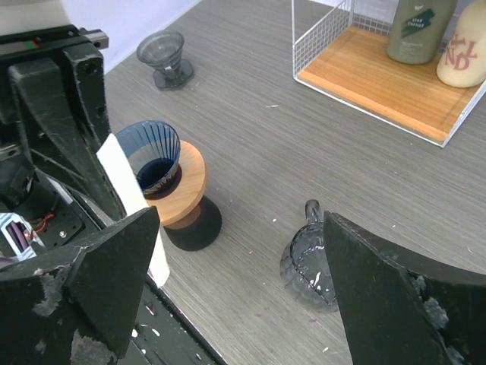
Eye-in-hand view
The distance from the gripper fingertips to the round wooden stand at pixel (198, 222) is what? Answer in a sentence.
The gap between the jaw tips and the round wooden stand at pixel (198, 222) is about 11 in.

